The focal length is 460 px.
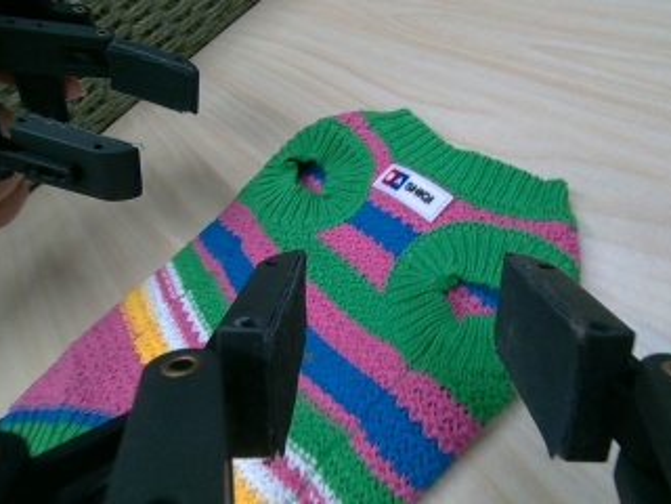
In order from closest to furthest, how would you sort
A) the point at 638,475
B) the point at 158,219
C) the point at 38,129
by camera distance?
1. the point at 638,475
2. the point at 38,129
3. the point at 158,219

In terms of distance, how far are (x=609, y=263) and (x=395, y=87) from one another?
149 millimetres

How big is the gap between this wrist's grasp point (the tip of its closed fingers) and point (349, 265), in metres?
0.078

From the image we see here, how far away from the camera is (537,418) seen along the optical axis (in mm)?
80

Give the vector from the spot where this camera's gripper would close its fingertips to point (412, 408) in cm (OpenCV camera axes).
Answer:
(1.0, 4.3, 3.1)

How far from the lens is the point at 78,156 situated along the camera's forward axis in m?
0.162

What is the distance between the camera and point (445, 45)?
9.86 inches

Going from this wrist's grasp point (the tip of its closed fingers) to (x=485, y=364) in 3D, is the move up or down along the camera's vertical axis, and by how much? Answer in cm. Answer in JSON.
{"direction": "down", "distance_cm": 2.9}

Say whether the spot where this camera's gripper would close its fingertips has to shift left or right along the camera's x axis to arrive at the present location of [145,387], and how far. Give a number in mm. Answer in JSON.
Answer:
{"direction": "left", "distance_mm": 41}

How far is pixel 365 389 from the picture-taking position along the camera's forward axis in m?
0.153

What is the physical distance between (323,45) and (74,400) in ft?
0.813

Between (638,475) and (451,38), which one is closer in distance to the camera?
(638,475)

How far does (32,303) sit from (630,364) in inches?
12.10

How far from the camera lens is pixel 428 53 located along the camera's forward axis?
0.253 meters

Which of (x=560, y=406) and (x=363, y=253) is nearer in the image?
(x=560, y=406)

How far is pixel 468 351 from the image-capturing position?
146 mm

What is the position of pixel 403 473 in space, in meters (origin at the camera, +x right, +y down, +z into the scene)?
(0.021, 0.067, 0.136)

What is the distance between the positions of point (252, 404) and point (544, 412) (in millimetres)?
50

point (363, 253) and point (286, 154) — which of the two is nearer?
point (363, 253)

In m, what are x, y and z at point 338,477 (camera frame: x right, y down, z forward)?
(0.001, 0.071, 0.143)

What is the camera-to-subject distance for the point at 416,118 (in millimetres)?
218

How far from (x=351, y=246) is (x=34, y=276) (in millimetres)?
218

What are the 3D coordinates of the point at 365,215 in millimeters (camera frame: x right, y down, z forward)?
(14, -16, 199)

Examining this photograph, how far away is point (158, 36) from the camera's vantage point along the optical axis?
349mm

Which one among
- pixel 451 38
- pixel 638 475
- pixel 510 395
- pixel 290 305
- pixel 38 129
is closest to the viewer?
pixel 638 475

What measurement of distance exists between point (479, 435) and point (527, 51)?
186 mm

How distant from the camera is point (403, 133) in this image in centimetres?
21.5
